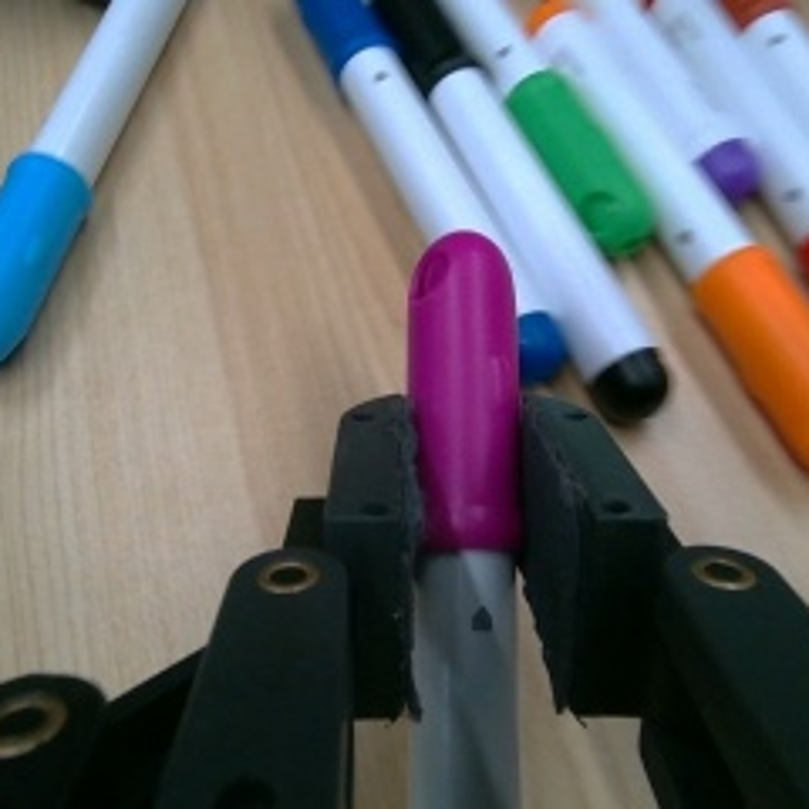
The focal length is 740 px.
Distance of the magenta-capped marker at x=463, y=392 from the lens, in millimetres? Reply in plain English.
The magenta-capped marker at x=463, y=392 is at a depth of 100 millimetres.
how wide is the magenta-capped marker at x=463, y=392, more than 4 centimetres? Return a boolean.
False
